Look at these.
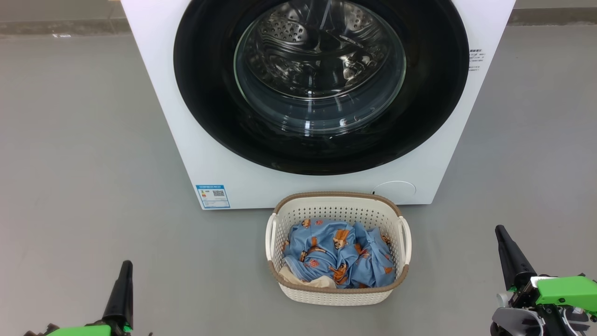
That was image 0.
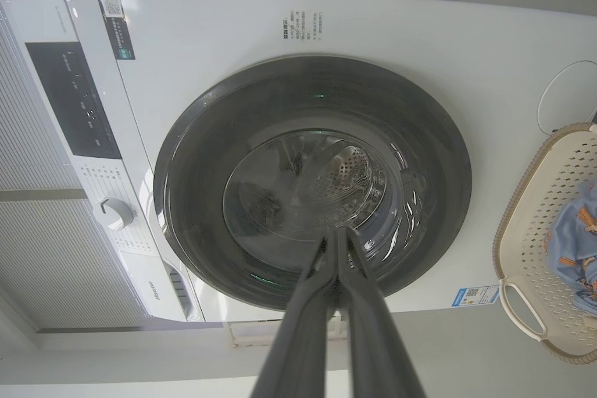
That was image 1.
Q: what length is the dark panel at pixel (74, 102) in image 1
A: 14.6 centimetres.
